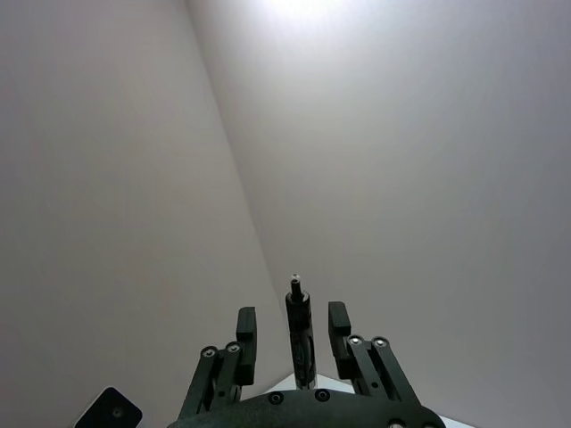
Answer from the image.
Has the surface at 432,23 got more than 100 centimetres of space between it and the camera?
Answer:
no
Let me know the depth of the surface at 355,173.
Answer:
64.6 centimetres
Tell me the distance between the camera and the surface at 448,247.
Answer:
56.7 centimetres
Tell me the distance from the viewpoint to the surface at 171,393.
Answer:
70.1 centimetres
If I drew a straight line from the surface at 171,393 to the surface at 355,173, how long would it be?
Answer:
56.6 centimetres
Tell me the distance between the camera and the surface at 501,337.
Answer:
54.3 centimetres
